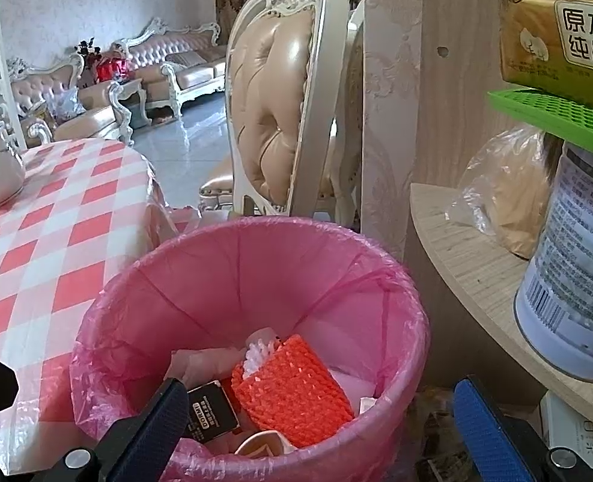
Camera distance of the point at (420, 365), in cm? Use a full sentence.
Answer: The depth of the point at (420, 365) is 19.0cm.
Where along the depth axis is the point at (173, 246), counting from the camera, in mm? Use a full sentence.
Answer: The distance from the camera to the point at (173, 246) is 315mm.
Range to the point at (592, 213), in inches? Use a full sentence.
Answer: Relative to the camera, the point at (592, 213) sits at a depth of 5.0in.
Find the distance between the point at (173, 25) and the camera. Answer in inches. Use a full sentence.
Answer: From where the picture was taken, the point at (173, 25) is about 178.6in away.
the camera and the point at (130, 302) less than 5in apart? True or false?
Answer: false
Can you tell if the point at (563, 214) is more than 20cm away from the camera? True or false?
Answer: false
